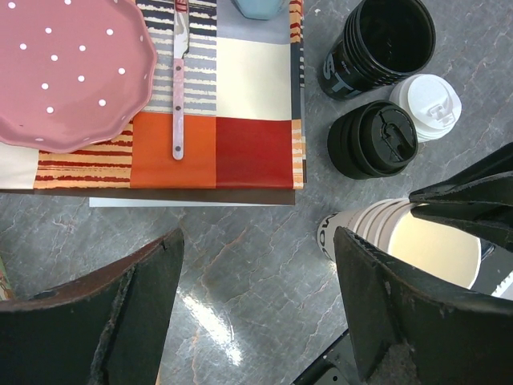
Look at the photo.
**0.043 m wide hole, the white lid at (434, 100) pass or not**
No.

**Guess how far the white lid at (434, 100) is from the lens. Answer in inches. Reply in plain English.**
From where the picture was taken, the white lid at (434, 100) is about 16 in away.

